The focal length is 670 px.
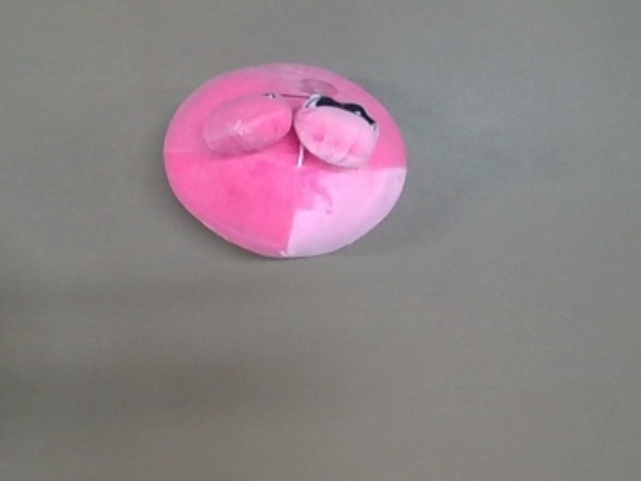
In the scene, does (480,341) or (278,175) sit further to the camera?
(480,341)

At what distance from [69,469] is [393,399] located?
1.046 feet

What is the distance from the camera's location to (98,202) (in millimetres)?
600

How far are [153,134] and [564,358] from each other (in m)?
0.43

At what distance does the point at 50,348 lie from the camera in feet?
2.00

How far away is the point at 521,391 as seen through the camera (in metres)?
0.62

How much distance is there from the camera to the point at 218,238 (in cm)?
60.4

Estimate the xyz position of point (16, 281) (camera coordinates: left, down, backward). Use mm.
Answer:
(283, 38, -603)

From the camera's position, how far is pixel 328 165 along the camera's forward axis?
458mm

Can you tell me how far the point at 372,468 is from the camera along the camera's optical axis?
62.4 centimetres

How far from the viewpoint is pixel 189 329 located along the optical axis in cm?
61.0

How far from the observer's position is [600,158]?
1.986ft

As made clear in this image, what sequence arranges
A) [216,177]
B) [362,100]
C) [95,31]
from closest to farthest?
[216,177] < [362,100] < [95,31]

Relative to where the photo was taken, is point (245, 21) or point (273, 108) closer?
point (273, 108)

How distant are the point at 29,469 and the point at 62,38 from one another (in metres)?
0.41

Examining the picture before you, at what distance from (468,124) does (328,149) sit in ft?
0.69

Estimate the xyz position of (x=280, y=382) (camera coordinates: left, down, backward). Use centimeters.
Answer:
(3.8, 13.4, -61.6)

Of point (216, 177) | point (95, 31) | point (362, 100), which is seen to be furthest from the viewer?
point (95, 31)

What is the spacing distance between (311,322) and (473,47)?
28.5 cm

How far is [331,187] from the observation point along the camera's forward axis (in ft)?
1.53

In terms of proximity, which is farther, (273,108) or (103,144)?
(103,144)

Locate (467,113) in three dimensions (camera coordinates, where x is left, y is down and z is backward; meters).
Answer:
(-0.129, -0.112, -0.600)

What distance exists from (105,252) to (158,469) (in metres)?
0.21
